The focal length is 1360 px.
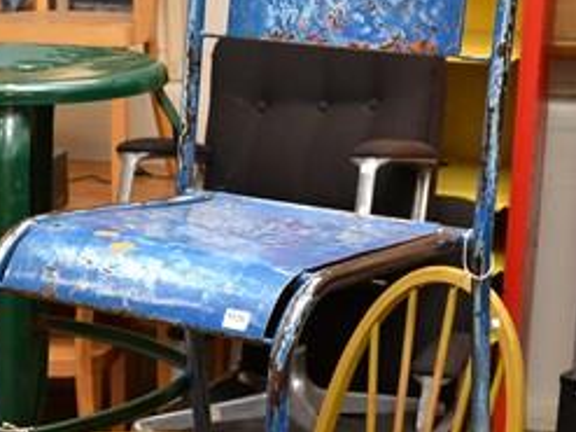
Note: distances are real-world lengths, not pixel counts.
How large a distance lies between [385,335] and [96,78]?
1.91 meters

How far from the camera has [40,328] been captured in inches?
52.2

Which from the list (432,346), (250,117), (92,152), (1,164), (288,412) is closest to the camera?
(288,412)

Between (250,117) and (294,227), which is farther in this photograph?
(250,117)

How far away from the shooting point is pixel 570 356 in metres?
3.68

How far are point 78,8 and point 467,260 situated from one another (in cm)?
288

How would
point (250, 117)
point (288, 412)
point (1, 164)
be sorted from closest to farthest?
1. point (288, 412)
2. point (1, 164)
3. point (250, 117)

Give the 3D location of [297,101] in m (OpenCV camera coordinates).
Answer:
(0.02, -0.27, 3.27)

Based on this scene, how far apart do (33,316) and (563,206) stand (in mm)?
2521

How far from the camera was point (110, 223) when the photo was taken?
1.22m

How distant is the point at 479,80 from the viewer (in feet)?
11.8

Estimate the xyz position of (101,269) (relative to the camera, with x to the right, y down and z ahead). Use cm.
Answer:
(-15, 4, 111)

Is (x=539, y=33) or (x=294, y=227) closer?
(x=294, y=227)

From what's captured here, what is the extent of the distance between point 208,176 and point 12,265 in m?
2.18

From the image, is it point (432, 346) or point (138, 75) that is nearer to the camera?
point (138, 75)

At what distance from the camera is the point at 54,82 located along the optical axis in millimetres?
1205

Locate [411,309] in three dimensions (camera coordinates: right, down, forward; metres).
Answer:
(0.17, 0.13, 1.91)

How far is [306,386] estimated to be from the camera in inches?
122

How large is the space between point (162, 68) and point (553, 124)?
7.87 feet

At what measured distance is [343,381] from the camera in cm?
190

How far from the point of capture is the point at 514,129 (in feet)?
10.7

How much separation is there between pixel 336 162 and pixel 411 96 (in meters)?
0.22

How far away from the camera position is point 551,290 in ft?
12.0
